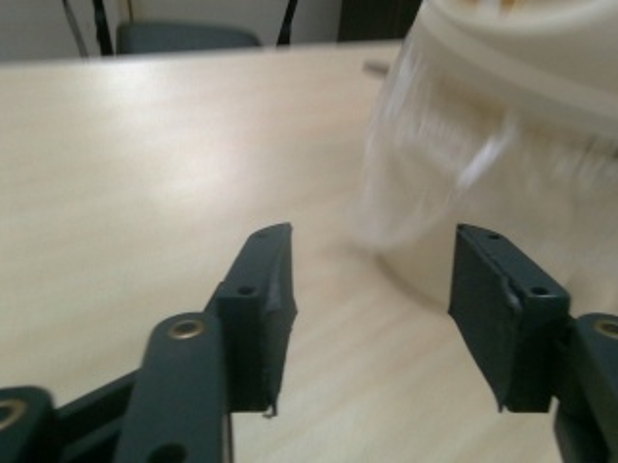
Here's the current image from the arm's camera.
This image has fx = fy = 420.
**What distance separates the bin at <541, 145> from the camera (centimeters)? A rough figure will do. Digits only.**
16

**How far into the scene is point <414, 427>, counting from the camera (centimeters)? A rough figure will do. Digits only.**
18

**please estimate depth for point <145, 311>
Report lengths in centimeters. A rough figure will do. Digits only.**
21

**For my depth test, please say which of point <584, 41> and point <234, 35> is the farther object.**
point <234, 35>

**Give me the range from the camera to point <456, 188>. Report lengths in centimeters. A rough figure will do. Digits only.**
17

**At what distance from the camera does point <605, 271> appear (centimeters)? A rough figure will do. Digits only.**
19

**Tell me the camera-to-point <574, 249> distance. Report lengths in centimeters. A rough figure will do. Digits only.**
18

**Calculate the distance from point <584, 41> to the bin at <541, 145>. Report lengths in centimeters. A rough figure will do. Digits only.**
4

